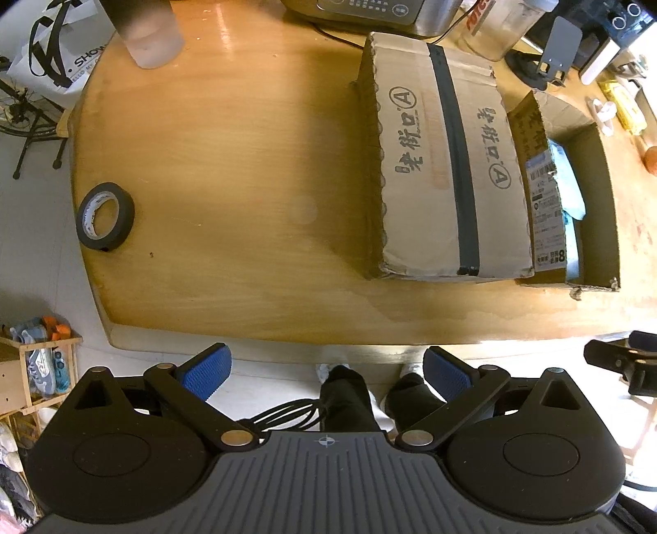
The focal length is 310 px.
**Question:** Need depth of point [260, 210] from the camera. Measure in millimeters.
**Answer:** 279 millimeters.

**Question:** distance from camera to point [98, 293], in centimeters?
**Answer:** 26 centimeters.

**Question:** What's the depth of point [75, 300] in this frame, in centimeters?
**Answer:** 92 centimeters.

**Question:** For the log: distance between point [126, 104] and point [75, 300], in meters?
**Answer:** 1.05 meters.

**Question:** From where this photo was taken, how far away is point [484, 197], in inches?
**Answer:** 8 inches.

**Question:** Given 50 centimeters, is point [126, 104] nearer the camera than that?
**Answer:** Yes.

